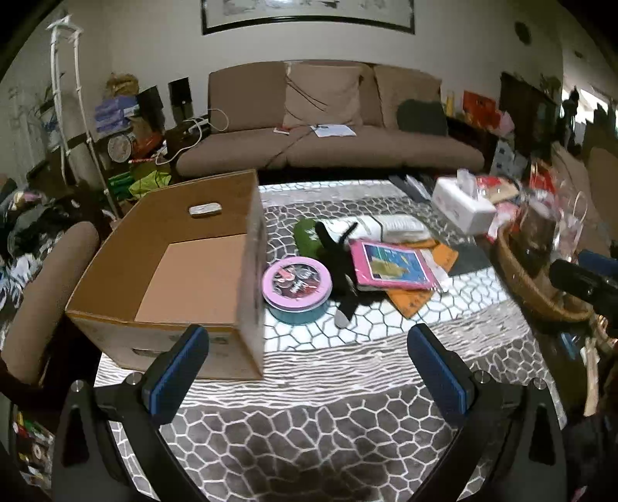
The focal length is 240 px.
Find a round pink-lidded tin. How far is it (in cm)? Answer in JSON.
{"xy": [297, 285], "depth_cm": 36.4}
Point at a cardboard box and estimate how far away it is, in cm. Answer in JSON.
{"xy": [168, 269], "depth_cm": 45.4}
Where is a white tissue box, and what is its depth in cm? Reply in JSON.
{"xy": [473, 216], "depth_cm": 45.9}
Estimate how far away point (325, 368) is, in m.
0.31
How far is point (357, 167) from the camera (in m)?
1.12
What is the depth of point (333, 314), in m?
0.38
